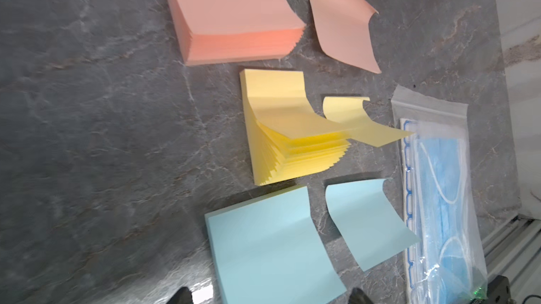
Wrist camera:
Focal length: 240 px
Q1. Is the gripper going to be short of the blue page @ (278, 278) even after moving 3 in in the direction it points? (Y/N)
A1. N.

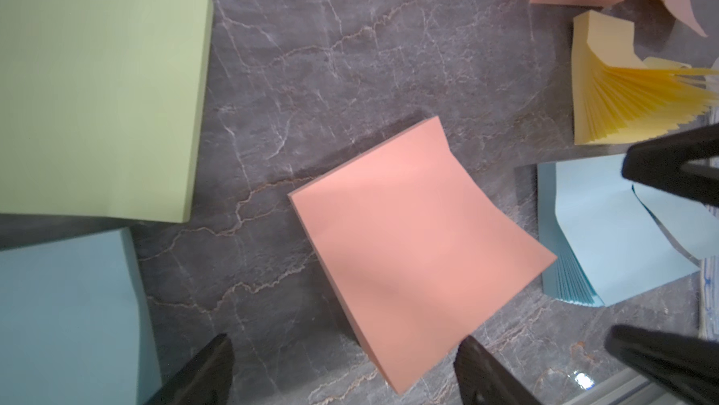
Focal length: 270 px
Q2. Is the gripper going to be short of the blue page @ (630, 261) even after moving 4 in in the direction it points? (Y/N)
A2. N.

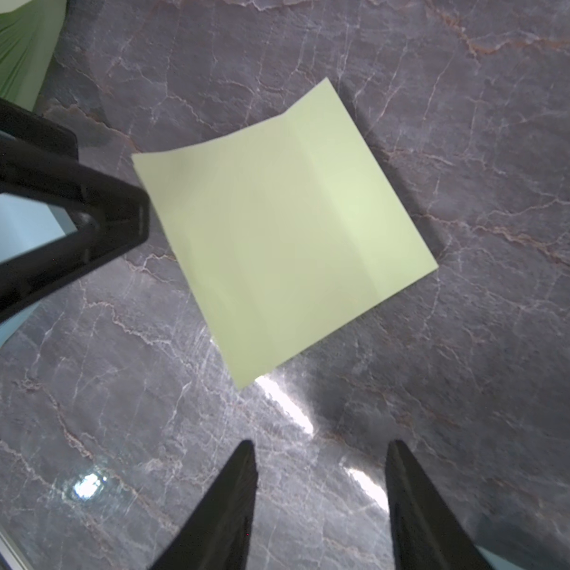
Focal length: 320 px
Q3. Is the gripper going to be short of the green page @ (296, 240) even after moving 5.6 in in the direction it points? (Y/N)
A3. N.

